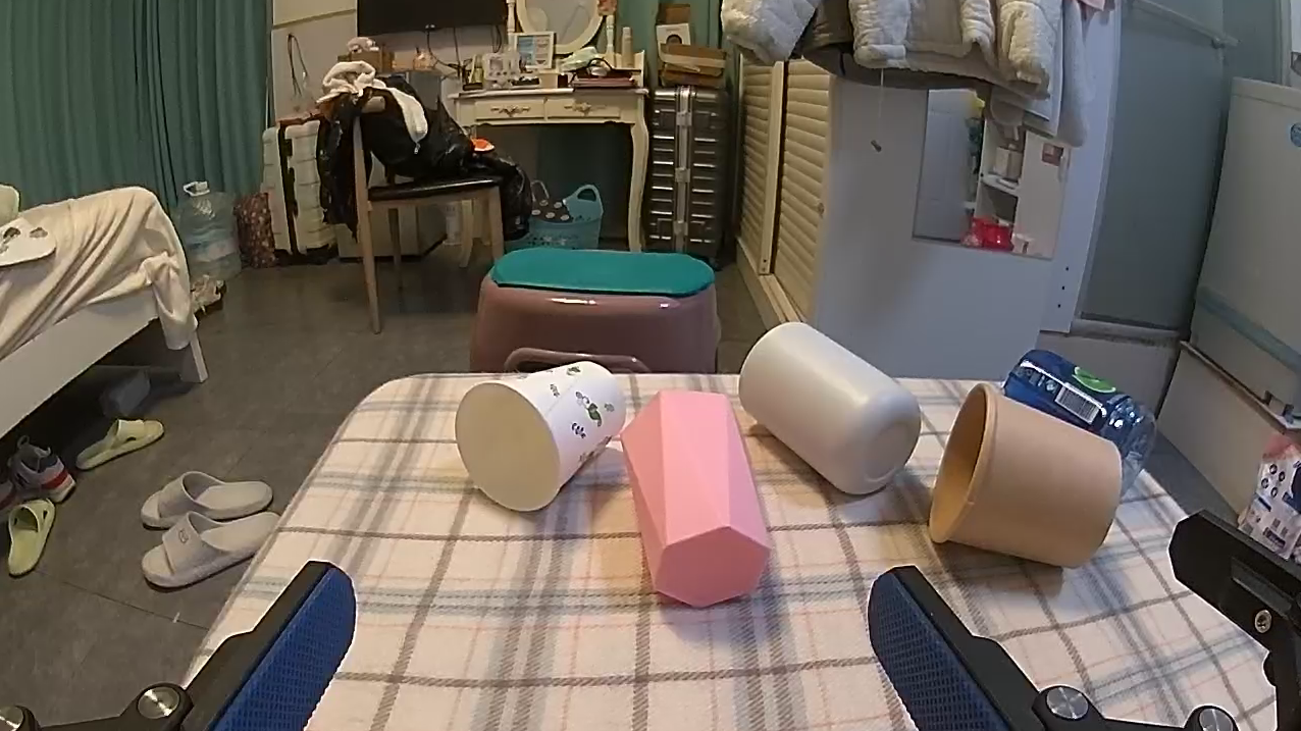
How far is the tan cup at (1027,486) from the teal seat at (544,270) in meters? Just the number.
Answer:
0.706
0.02 meters wide hole, the pink box pass or not
Answer:
no
What depth does the camera see the teal seat at in meters? Just the number.
Answer:
0.856
What's the depth to the pink box in meters? Just the number.
Answer:
0.248
